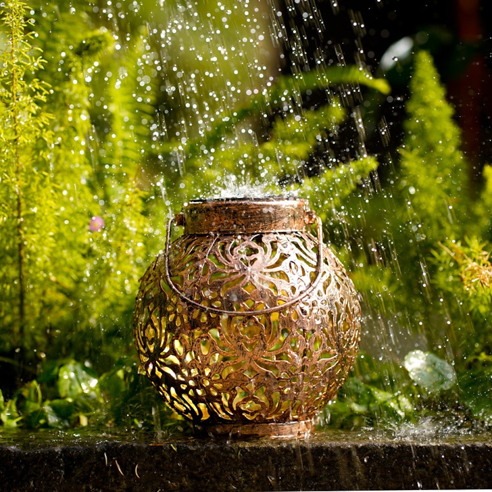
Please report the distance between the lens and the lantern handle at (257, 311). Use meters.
about 0.601 meters
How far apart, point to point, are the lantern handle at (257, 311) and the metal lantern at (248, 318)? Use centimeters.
about 1.2 centimeters
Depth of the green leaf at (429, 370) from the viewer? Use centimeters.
about 75.5 centimeters
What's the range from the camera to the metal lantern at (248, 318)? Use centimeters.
about 61.0 centimeters
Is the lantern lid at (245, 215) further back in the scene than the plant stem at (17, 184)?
no
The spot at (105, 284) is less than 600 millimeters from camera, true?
no
